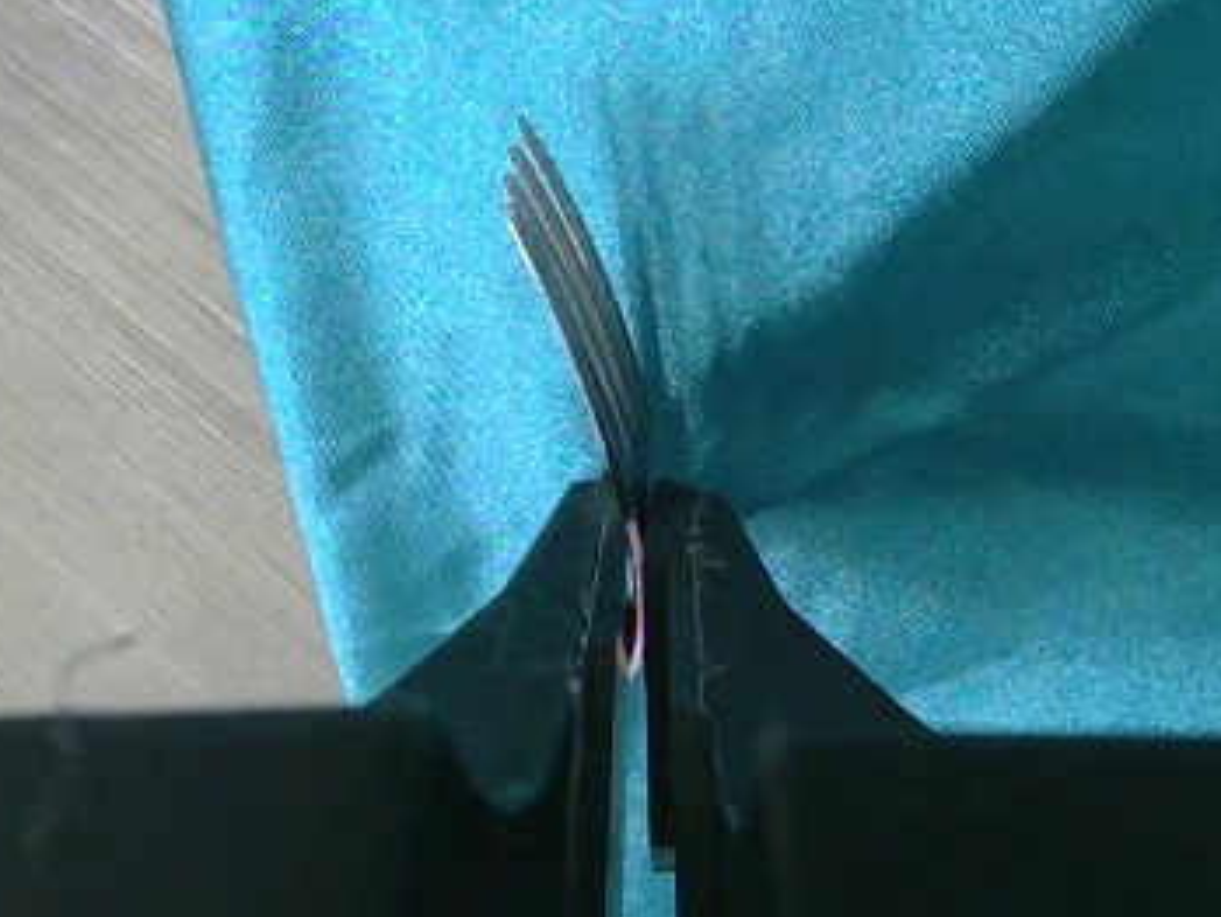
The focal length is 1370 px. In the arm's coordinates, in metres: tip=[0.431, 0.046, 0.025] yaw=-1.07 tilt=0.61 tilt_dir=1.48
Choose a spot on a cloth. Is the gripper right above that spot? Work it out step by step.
Cloth: at (1138, 15)
Where the gripper would land: (674, 500)
Offset right in the image ≈ 0.039 m
Offset up in the image ≈ 0.061 m
Image right, in the arm's axes = (cos(yaw), sin(yaw)) = (cos(-1.07), sin(-1.07)) = (0.480, -0.877)
Image up, in the arm's axes = (-sin(yaw), cos(yaw)) = (0.877, 0.480)
Move = offset right * image right + offset up * image up = 0.039 * (0.480, -0.877) + 0.061 * (0.877, 0.480) = (0.072, -0.005) m
Goal = tip + move = (0.431, 0.046) + (0.072, -0.005) = (0.503, 0.041) m
Length of the move = sqrt(0.072^2 + (-0.005)^2) = 0.072 m
Lined up (within 0.02 m)? 0.072 >= 0.02, so no
